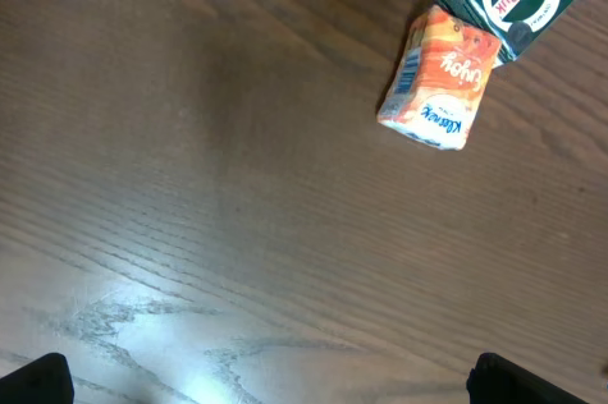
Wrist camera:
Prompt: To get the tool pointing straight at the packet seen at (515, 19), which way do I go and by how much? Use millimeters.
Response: 154 mm right and 78 mm up, roughly.

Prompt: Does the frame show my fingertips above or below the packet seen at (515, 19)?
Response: The fingertips appear below the packet seen at (515, 19) in the frame.

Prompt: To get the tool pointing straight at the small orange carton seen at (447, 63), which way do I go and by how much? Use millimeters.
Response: 109 mm right and 54 mm up, roughly.

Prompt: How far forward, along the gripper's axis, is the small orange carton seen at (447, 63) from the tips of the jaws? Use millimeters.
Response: About 197 mm, forward only.

